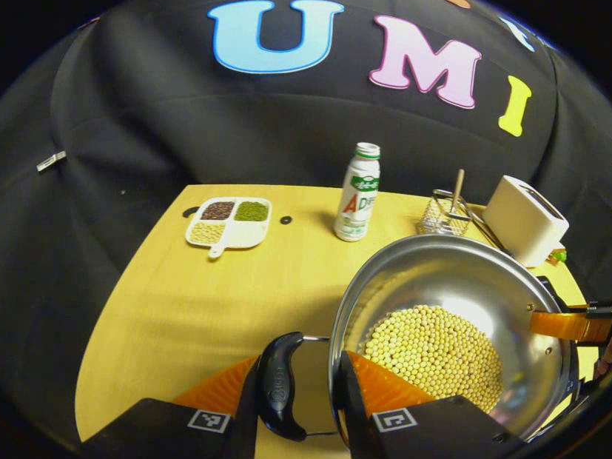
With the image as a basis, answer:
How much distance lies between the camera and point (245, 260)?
393mm

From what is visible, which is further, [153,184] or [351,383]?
[153,184]

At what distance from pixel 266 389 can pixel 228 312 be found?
237 millimetres

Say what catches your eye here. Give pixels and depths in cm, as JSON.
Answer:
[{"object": "soybeans", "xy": [435, 357], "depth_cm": 18.0}, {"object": "black side handle", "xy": [281, 386], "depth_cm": 9.5}]

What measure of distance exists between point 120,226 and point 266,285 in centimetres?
57.8

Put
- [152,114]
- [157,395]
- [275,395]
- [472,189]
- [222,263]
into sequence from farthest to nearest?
[472,189] → [152,114] → [222,263] → [157,395] → [275,395]

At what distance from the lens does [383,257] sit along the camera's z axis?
7.48 inches

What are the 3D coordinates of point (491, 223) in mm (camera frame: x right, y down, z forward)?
(513, -33, 511)

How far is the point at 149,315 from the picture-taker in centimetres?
27.8

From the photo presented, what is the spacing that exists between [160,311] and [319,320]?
239 millimetres

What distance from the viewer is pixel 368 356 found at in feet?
0.594

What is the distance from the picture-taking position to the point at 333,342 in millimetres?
123

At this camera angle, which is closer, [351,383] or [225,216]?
[351,383]

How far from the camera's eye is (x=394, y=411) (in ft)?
0.196

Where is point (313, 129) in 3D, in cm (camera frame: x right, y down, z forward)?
(2.1, -30.5, 58.2)

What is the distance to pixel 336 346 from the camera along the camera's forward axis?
0.124 m

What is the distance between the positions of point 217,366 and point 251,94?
0.638 m

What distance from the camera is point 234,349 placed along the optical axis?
0.852ft
